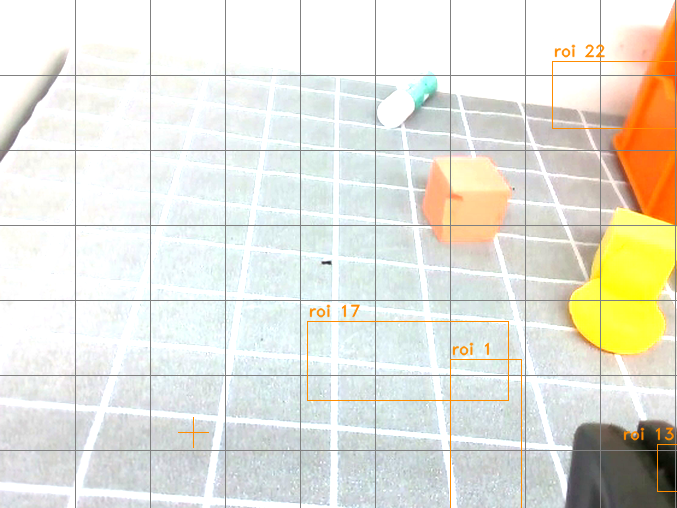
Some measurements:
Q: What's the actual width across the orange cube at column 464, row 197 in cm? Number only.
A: 5.2
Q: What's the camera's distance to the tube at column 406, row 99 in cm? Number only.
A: 53.7
